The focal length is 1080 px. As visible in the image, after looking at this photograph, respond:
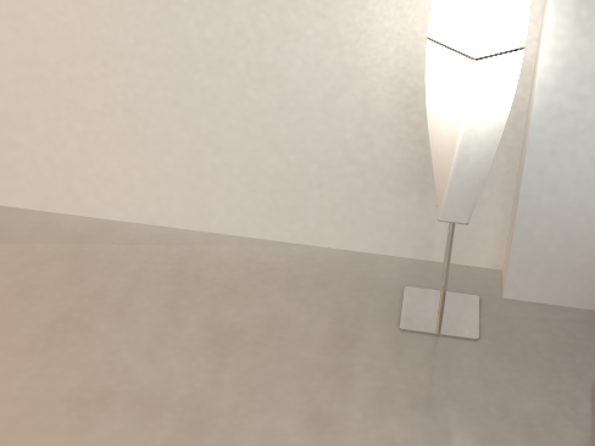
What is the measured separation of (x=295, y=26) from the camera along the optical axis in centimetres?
391

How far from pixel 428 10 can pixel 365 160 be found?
0.65 meters

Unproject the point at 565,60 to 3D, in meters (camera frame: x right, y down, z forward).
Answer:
(0.90, -0.55, 3.61)

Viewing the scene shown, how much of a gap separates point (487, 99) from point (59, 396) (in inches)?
65.3

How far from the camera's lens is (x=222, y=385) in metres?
3.56

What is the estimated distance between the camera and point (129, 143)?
425 cm

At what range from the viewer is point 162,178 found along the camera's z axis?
14.1ft

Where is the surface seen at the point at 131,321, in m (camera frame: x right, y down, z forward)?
(-0.59, 0.34, 3.84)

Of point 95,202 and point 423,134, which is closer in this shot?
point 423,134

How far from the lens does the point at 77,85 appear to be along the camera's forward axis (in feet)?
13.7

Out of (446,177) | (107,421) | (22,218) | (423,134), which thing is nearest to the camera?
(107,421)

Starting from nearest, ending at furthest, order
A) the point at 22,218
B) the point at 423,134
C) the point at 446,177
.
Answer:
the point at 446,177
the point at 423,134
the point at 22,218

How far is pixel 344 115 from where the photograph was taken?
159 inches

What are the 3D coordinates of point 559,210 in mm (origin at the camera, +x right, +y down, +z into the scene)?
(934, -47, 3883)

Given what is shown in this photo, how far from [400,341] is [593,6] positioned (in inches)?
51.7

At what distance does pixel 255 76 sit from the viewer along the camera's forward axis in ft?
13.2

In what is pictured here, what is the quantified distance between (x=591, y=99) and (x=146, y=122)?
5.50 feet

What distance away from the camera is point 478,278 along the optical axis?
421cm

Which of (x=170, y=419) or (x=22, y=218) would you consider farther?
(x=22, y=218)

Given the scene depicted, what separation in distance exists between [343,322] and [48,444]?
3.75 ft

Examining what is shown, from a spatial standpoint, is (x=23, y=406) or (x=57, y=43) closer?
(x=23, y=406)

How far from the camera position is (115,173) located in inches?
171

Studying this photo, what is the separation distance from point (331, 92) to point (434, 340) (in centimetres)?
98
